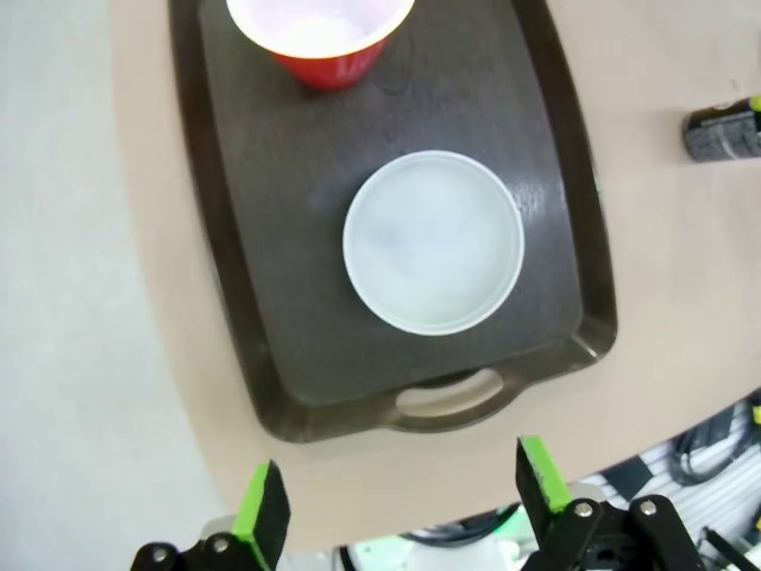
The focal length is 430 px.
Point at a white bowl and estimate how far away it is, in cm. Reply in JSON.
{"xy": [434, 244], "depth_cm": 31.3}
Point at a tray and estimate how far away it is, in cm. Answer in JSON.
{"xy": [283, 154], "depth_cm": 30.6}
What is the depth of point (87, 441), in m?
0.312
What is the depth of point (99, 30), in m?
0.264
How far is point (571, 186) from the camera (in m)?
0.315
